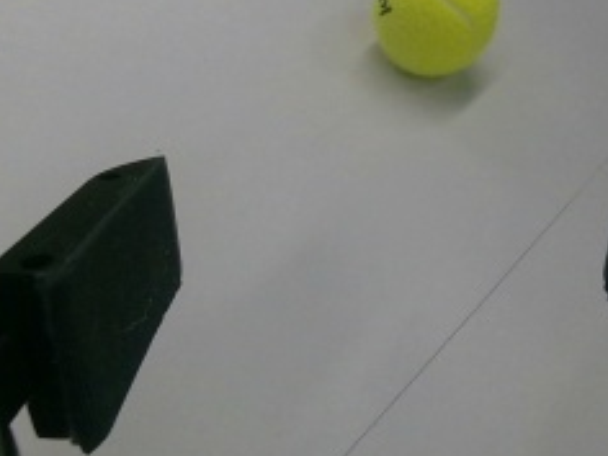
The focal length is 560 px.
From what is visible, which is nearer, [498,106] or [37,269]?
[37,269]

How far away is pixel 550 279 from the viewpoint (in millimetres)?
241

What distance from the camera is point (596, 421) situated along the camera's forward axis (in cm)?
20.5

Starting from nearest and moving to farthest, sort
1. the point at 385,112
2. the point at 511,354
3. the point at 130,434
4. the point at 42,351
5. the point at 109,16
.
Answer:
the point at 42,351 → the point at 130,434 → the point at 511,354 → the point at 385,112 → the point at 109,16

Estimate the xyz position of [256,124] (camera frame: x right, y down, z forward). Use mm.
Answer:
(-23, -50, 279)

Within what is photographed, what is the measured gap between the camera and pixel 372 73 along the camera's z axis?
1.021 feet

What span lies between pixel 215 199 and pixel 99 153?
0.057m

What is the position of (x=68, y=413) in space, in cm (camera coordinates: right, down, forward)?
(-3.1, 2.5, 7.6)

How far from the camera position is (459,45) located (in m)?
0.276

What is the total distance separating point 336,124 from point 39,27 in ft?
0.542

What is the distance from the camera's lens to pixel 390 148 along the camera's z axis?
10.96 inches

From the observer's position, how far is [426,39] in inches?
10.82

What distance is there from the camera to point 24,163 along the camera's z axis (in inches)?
9.99

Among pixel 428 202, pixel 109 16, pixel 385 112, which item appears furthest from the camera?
pixel 109 16

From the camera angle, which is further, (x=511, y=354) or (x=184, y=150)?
(x=184, y=150)

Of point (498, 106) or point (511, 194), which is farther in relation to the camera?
point (498, 106)

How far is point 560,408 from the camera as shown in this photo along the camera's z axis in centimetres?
20.7

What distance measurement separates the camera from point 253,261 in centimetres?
23.4

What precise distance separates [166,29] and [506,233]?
0.211 meters

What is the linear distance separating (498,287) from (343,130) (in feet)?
0.359

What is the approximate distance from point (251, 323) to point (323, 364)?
1.26 inches

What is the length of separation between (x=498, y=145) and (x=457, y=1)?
75 mm

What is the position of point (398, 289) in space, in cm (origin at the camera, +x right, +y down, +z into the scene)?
(4.0, 2.6, 23.2)
